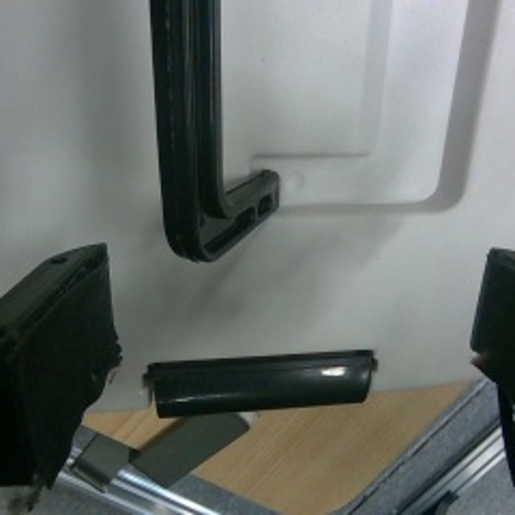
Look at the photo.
Considering only the image's vertical axis, to reach the latch at (258, 383), which way does the handle at (194, 138) need to move?
[A] up [B] down
-> [B]
If the handle at (194, 138) stays put, does the latch at (258, 383) need a nudge closer to the camera or farther from the camera to meet it?
[A] closer [B] farther
-> [A]
